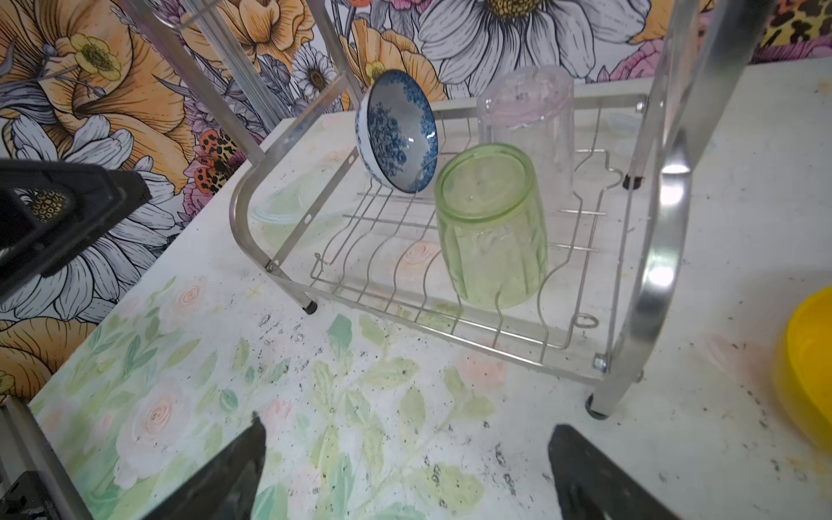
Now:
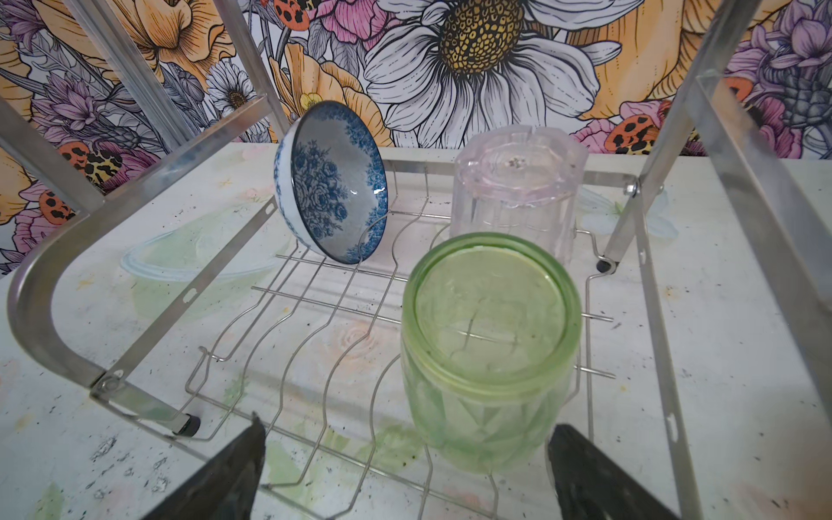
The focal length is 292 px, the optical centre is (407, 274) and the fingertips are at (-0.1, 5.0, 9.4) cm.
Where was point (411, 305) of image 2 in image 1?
[440, 197]
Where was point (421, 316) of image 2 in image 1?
[448, 202]
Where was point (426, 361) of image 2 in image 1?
[448, 216]
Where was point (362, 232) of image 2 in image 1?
[417, 172]
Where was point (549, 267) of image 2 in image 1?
[519, 156]
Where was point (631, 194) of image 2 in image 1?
[642, 111]
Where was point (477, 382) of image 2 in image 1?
[477, 217]
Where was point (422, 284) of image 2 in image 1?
[445, 183]
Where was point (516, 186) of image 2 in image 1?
[516, 113]
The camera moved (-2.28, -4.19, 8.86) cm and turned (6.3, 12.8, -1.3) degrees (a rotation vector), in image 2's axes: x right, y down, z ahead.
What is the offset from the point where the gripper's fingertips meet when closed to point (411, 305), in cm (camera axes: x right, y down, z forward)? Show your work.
Match in image 1: (440, 197)
Lens distortion: small, but non-square pixels can throw off triangulation
Depth ≈ 10.8 cm
Right of the camera = (x − centre x) × depth ÷ focal length = (411 − 407) × 10.8 ÷ 292 = 0.1 cm
Down from the camera = (y − centre y) × depth ÷ focal length = (305 − 274) × 10.8 ÷ 292 = 1.1 cm
Offset = (right, down, depth) − fingertips = (0.1, 1.1, 10.8) − (-0.1, 5.0, 9.4) = (0.2, -3.9, 1.4) cm
Between the fingers? no
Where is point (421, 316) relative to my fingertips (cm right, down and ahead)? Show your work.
Match in image 1: (448, 202)
Lens distortion: small, but non-square pixels can throw off triangulation
Depth ≈ 10.6 cm
Right of the camera = (x − centre x) × depth ÷ focal length = (421 − 407) × 10.6 ÷ 292 = 0.5 cm
Down from the camera = (y − centre y) × depth ÷ focal length = (316 − 274) × 10.6 ÷ 292 = 1.5 cm
Offset = (right, down, depth) − fingertips = (0.5, 1.5, 10.6) − (-0.1, 5.0, 9.4) = (0.6, -3.5, 1.2) cm
Between the fingers? no
